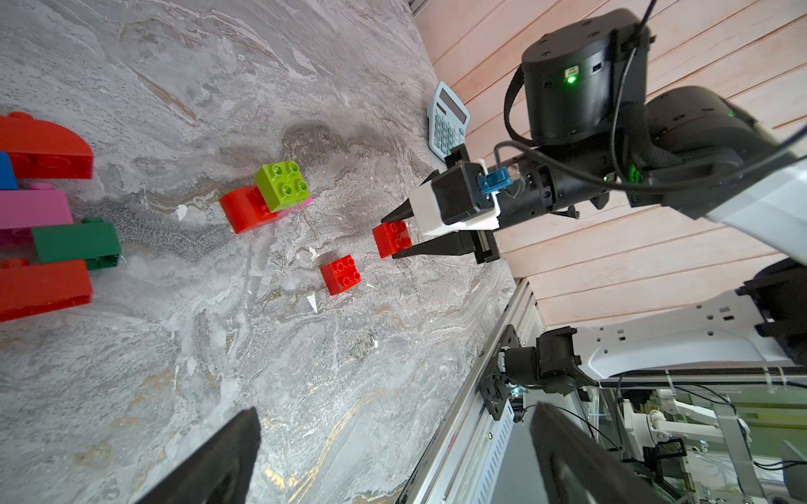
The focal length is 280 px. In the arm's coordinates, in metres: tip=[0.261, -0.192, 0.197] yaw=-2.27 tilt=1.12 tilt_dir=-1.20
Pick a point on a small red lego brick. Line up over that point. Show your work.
Small red lego brick: pixel (340, 274)
Where the gripper would land: (226, 409)
Gap right in the image: about 0.077 m
Gap up in the image: about 0.118 m
Image right, in the arm's axes = (cos(yaw), sin(yaw)) = (cos(-2.27), sin(-2.27)) = (-0.644, -0.765)
Image up, in the arm's axes = (-sin(yaw), cos(yaw)) = (0.765, -0.644)
Move = gap right * image right + gap up * image up = 0.077 * (-0.644, -0.765) + 0.118 * (0.765, -0.644) = (0.041, -0.135) m
Target = tip + move = (0.261, -0.192) + (0.041, -0.135) = (0.302, -0.327) m
Distance to move = sqrt(0.041^2 + (-0.135)^2) = 0.141 m
Lined up already (within 0.02 m)? 0.141 >= 0.02, so no
